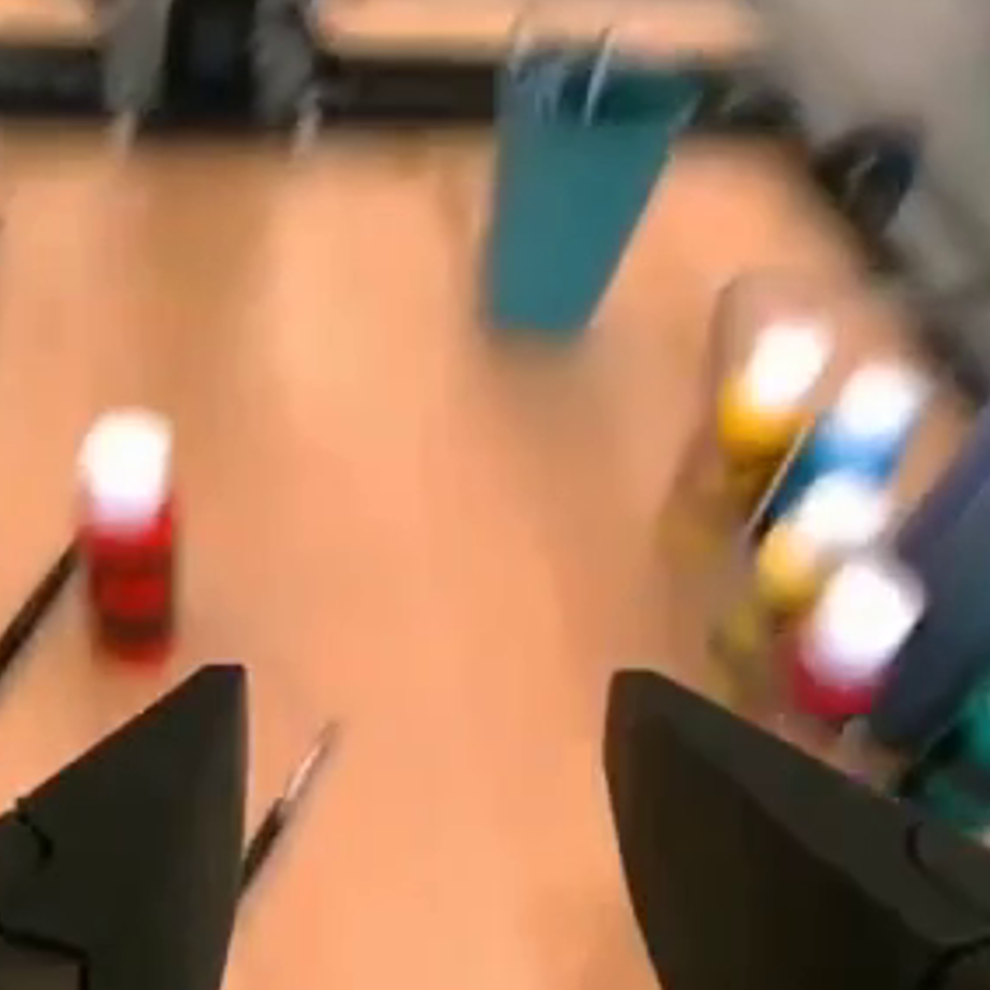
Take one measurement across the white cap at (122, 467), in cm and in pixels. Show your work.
Physical size ≈ 3.0 cm
Endpoints: (78, 467), (169, 467)
Apparent size = 169 - 78 = 91 px
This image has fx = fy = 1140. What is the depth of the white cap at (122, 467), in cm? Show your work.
Distance from the camera = focal length * physical size / apparent size = 1140 * 3.0 / 91 = 37.6 cm
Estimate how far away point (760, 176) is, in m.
0.697
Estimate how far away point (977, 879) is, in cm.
6.6
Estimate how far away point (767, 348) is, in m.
0.427
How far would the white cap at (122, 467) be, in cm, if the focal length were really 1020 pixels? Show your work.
Distance from the camera = focal length * physical size / apparent size = 1020 * 3.0 / 91 = 33.6 cm
